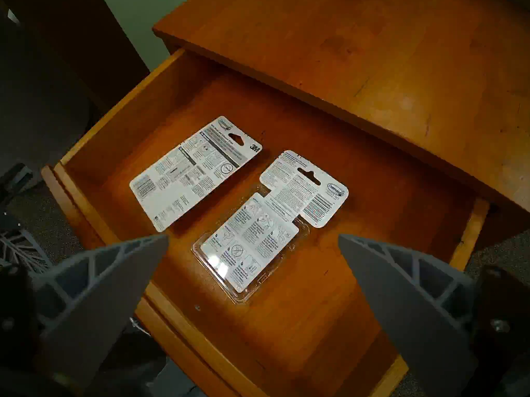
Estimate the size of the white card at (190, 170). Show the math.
Physical size ≈ 17.1 cm
Endpoints: (143, 209), (240, 130)
Size in the image = √((240 − 143)² + (209 − 130)²) = 125 px
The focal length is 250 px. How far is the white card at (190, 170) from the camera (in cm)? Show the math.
Depth = focal length × physical size / size in the image = 250 × 17.1 / 125 = 34.2 cm
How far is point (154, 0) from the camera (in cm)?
69.5
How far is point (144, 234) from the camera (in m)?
0.333
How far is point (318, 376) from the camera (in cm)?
22.8
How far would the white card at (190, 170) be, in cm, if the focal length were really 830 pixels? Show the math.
Depth = focal length × physical size / size in the image = 830 × 17.1 / 125 = 113.5 cm
